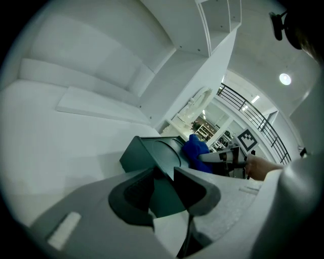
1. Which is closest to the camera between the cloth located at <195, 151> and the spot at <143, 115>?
The cloth located at <195, 151>
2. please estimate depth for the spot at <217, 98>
282.0 cm
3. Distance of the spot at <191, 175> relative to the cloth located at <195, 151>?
17.3 cm
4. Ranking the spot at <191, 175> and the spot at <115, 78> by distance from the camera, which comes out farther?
The spot at <115, 78>
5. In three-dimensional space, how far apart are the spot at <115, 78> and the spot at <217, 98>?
382.7 cm
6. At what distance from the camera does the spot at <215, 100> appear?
291.9 cm
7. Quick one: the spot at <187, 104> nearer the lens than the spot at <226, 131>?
Yes
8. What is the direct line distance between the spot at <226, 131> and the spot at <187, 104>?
330.1 cm
